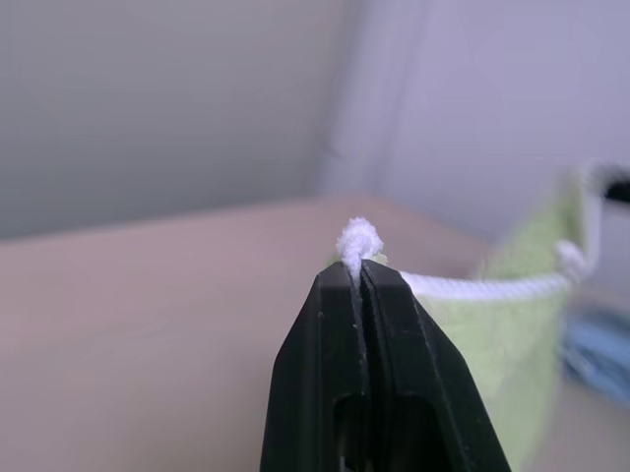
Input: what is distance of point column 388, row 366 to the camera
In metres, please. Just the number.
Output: 0.061
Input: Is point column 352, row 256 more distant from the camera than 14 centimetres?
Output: Nope.
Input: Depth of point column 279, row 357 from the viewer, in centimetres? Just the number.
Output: 6.9
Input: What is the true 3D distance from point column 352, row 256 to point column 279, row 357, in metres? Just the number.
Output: 0.037
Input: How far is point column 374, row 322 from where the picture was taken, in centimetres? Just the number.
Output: 6.9
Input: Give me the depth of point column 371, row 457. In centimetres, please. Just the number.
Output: 6.2
